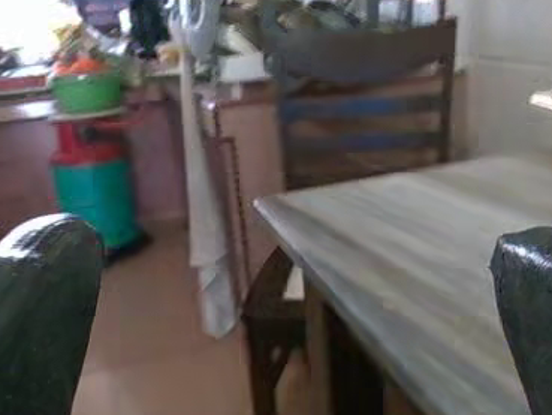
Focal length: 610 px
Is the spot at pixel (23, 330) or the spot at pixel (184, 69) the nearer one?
The spot at pixel (23, 330)
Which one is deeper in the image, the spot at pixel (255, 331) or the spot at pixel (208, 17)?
The spot at pixel (208, 17)
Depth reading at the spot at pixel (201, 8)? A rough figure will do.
1.22 m
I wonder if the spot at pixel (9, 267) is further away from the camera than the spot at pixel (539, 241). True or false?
False
